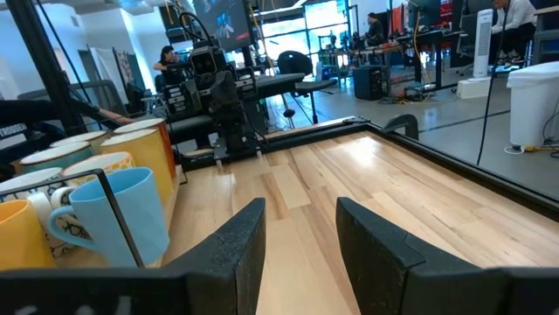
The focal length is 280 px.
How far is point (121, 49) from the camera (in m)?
4.594
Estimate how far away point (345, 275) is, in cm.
31.4
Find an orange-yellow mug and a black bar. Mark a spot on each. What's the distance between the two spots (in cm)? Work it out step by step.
Orange-yellow mug: at (24, 245), depth ≈ 28.9 cm
Black bar: at (53, 78), depth ≈ 63.4 cm
Offset in the image plane ≈ 36.7 cm
Depth offset = 63.4 - 28.9 = 34.5 cm
Distance = sqrt(offset in the image plane^2 + depth offset^2) = sqrt(36.7^2 + 34.5^2) = 50.4 cm
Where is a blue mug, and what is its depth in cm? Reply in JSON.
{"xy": [92, 213], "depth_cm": 28.0}
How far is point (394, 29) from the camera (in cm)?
451.9
